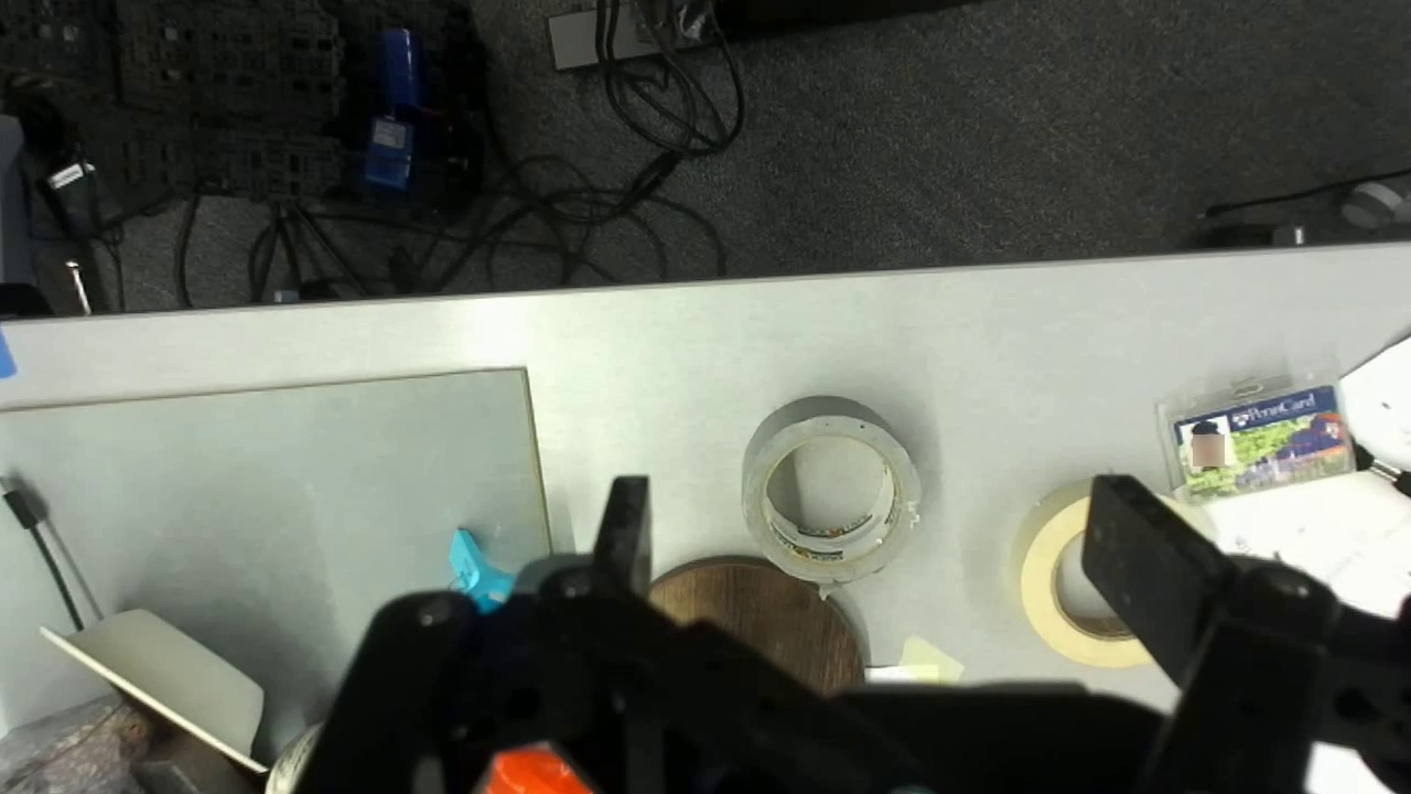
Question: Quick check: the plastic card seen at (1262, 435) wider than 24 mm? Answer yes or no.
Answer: yes

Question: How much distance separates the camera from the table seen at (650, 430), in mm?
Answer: The depth of the table seen at (650, 430) is 522 mm.

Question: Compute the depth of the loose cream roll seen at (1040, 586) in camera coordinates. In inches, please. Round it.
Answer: Relative to the camera, the loose cream roll seen at (1040, 586) sits at a depth of 20 in.

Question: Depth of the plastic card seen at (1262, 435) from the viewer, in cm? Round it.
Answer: In this image, the depth of the plastic card seen at (1262, 435) is roughly 49 cm.

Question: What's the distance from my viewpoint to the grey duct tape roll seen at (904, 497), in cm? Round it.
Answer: From the lens, the grey duct tape roll seen at (904, 497) is about 47 cm away.

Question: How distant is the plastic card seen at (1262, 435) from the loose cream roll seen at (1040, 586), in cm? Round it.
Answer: The actual distance between the loose cream roll seen at (1040, 586) and the plastic card seen at (1262, 435) is close to 16 cm.

